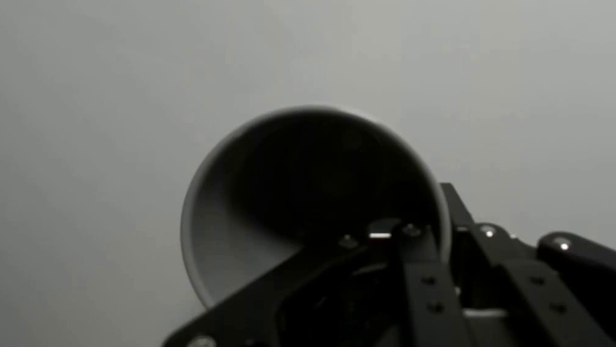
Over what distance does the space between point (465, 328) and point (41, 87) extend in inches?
13.49

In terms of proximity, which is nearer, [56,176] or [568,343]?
[568,343]

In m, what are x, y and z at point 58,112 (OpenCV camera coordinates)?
(-0.178, -0.044, 0.337)

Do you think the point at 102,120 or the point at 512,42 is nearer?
the point at 512,42

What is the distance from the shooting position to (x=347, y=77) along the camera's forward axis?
11.96 inches

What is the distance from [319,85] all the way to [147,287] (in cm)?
21.7

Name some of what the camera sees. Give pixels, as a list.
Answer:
- mug (222, 243)

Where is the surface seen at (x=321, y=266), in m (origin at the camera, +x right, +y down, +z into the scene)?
(0.004, 0.022, 0.111)

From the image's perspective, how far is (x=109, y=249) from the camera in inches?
14.62

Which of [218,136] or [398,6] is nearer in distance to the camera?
[398,6]

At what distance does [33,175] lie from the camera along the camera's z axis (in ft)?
1.169

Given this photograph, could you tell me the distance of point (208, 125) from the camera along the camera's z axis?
0.328m

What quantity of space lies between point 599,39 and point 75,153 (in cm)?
37.3

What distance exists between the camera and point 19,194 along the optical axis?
363 millimetres

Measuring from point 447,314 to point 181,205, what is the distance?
29.3cm

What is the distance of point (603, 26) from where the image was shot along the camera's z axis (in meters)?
0.274

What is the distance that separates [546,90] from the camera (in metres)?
0.291

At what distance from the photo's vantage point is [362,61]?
0.299 meters
